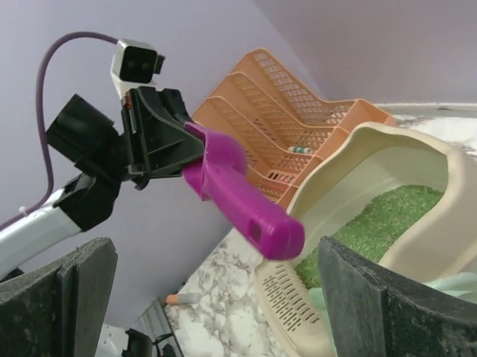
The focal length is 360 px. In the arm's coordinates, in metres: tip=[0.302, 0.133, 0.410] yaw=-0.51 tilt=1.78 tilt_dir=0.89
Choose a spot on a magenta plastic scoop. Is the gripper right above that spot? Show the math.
Magenta plastic scoop: pixel (214, 175)
Spot straight below the gripper: below the image
Error right in the image ≈ -0.023 m
Error up in the image ≈ 0.106 m
Image right, in the arm's axes = (cos(yaw), sin(yaw)) = (cos(-0.51), sin(-0.51)) = (0.873, -0.488)
Image up, in the arm's axes = (-sin(yaw), cos(yaw)) = (0.488, 0.873)
Move = error right × image right + error up × image up = -0.023 × (0.873, -0.488) + 0.106 × (0.488, 0.873) = (0.032, 0.104) m
Target = tip + move = (0.302, 0.133) + (0.032, 0.104) = (0.334, 0.237) m
Distance to move = √(0.032² + 0.104²) = 0.109 m
Lined up (within 0.02 m)? 0.109 ≥ 0.02, so no
